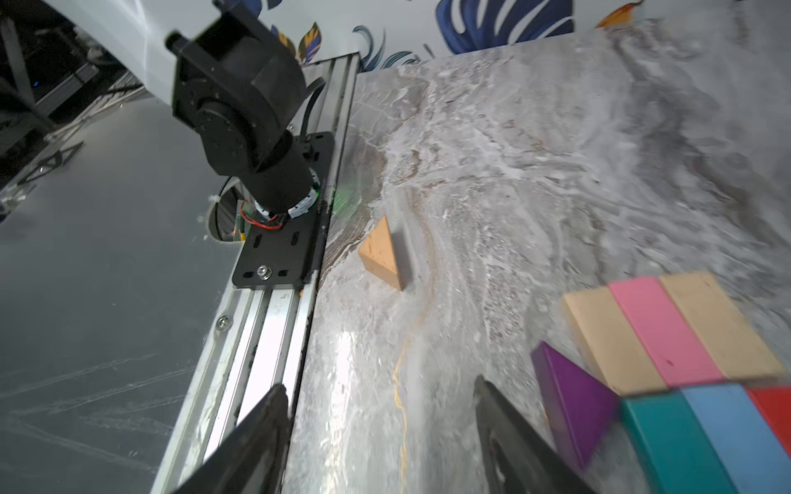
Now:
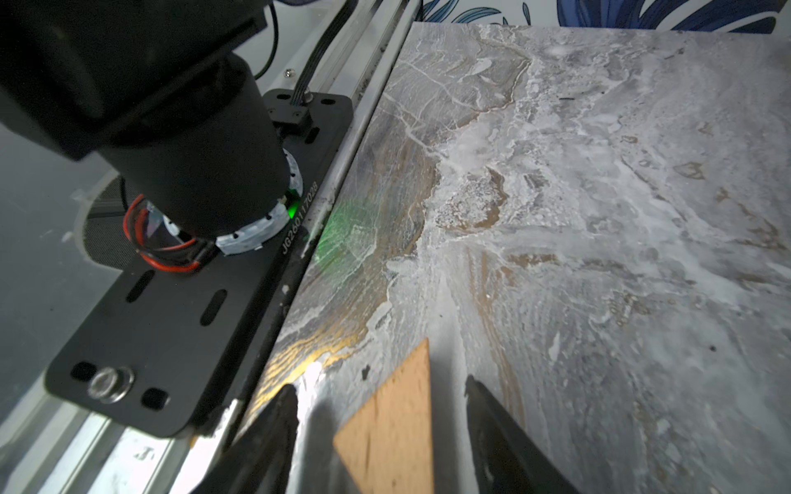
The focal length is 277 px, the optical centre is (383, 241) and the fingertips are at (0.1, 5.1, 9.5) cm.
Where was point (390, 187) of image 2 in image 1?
[363, 171]
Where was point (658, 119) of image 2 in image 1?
[496, 101]
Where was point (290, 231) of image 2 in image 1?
[318, 202]
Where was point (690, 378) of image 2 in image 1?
[498, 209]
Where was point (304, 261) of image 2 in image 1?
[328, 214]
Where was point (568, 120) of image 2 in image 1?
[450, 113]
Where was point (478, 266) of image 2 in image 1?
[410, 193]
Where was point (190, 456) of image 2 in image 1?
[303, 292]
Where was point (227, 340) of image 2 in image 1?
[306, 246]
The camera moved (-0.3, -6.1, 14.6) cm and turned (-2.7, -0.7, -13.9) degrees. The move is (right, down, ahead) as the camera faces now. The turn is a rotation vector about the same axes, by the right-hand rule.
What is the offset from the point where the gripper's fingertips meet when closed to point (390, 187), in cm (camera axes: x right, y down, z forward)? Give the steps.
Match in image 1: (363, 171)
Lens distortion: small, but non-square pixels can throw off triangulation
Depth by eye ≈ 16.7 cm
Right of the camera ≈ 0.5 cm
Down from the camera ≈ -3.0 cm
From the fingertips = (right, down, depth) − fingertips = (0.5, -3.0, 16.7) − (0.1, 5.1, 9.5) = (0.4, -8.1, 7.2) cm
Between the fingers? no
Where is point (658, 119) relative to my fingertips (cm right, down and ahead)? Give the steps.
Match in image 1: (496, 101)
Lens distortion: small
Without the rotation = (496, 101) rotated by (2.7, 0.7, 13.9) degrees = (535, 116)
Shift in x = 535 − 658 = -123 px
Pixels from centre = 535 − 383 = 152 px
Depth = (focal length × move right − pixels from centre × move ahead) / shift = (277 × (-0.3) − 152 × 14.6) / (-123) = (-83.1 − 2219.2) / (-123) = -2302.3 / (-123) = 18.7 cm
Right of the camera ≈ 18.7 cm
Down from the camera ≈ -7.7 cm
From the fingertips = (right, down, depth) − fingertips = (18.7, -7.7, 18.7) − (0.1, 5.1, 9.5) = (18.6, -12.8, 9.2) cm
Between the fingers? no
